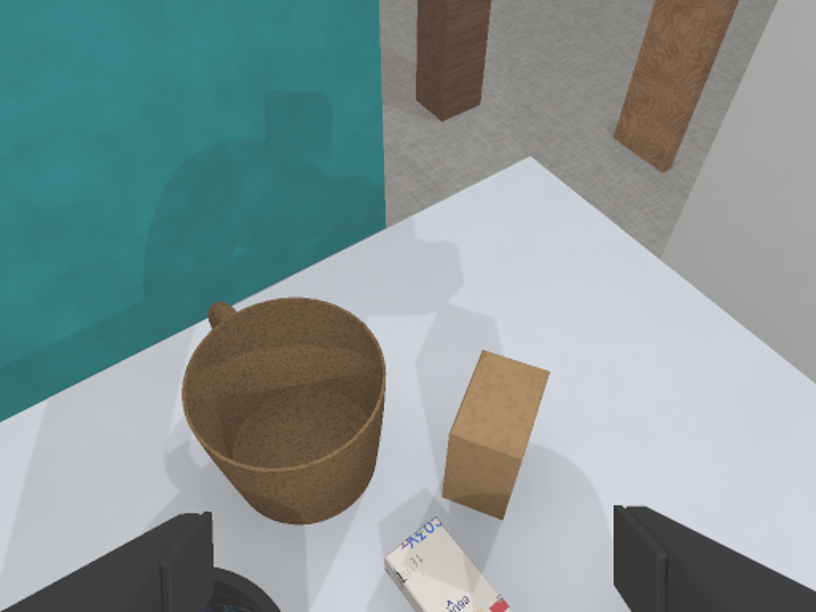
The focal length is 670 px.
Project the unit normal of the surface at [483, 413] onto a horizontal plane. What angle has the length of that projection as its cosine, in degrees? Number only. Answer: 90
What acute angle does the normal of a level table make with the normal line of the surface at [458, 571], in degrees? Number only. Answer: 0
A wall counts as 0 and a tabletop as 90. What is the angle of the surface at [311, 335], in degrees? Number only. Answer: 4
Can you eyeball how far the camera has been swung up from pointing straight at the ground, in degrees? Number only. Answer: 38
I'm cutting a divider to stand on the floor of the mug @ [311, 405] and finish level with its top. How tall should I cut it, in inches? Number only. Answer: 2.6
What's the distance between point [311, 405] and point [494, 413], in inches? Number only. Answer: 4.3
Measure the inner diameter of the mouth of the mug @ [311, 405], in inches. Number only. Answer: 3.1
